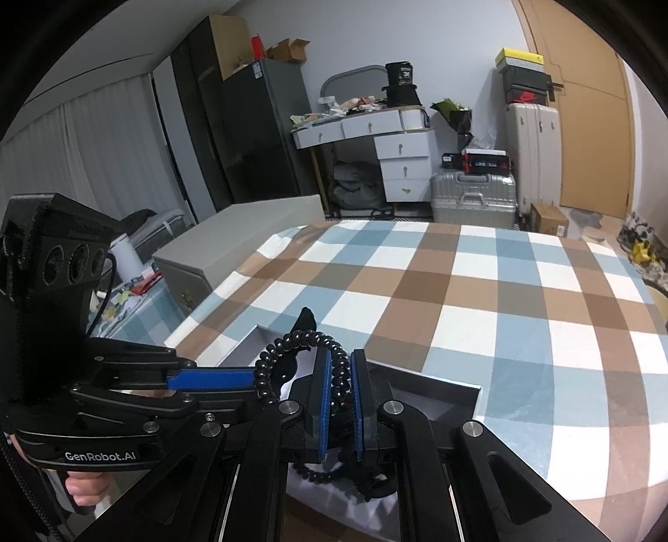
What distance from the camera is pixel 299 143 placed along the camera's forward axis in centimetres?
165.4

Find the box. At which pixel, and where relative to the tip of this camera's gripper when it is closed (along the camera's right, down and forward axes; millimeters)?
[439, 384], offset (56, 19, 7)

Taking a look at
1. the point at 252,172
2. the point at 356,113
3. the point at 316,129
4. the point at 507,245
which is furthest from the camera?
the point at 252,172

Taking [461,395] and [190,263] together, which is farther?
[190,263]

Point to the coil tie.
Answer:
(292, 338)

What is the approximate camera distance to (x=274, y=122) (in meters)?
1.563

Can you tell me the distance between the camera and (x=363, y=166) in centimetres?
180.5

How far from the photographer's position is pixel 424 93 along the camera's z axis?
138.6 cm

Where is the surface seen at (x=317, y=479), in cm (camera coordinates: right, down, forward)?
(-1.7, 13.3, 14.5)

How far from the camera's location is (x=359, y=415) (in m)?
0.076

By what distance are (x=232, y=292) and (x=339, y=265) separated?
181 mm

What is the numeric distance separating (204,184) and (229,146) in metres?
0.705

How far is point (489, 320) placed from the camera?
0.237 meters

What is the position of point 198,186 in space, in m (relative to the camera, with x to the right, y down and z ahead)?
(-1.628, -1.190, 2.452)

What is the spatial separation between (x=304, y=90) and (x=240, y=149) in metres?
0.769

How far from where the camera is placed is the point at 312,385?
0.291 ft

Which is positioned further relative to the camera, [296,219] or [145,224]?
[145,224]

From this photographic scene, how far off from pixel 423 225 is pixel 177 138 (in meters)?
3.075

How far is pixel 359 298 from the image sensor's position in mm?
317
